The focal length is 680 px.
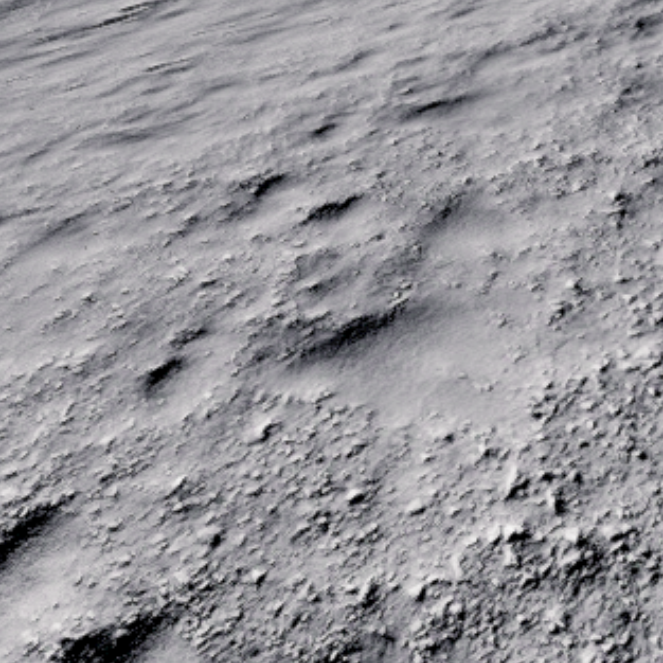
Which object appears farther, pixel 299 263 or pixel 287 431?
pixel 299 263

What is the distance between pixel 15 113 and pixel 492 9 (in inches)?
312

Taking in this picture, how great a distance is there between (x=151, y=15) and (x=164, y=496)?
563 inches

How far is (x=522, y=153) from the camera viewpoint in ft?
21.4

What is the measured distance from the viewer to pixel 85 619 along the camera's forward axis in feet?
12.2

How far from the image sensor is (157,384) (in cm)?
505

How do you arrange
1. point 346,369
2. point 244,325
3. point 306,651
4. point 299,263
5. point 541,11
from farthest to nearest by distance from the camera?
1. point 541,11
2. point 299,263
3. point 244,325
4. point 346,369
5. point 306,651

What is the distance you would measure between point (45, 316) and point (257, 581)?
352 centimetres

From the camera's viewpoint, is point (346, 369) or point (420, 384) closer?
point (420, 384)

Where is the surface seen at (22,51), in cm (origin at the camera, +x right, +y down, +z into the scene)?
(-656, -609, 1503)

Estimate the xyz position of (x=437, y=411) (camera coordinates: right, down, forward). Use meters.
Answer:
(0.67, 0.48, 4.18)

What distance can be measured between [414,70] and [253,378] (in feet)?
19.7

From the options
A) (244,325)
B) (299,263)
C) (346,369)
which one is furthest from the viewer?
(299,263)

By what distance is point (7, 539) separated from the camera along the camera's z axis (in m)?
4.27

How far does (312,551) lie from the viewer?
366 cm

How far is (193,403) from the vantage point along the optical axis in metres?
4.79

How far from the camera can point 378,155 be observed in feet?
23.6

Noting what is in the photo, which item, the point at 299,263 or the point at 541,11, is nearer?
the point at 299,263

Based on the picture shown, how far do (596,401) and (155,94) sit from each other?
9.00 meters

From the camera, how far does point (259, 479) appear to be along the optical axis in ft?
13.5

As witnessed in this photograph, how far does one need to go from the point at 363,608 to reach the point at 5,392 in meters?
3.37

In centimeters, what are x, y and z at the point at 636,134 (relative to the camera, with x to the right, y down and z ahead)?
(306, -198, 631)

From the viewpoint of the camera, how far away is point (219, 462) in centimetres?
431
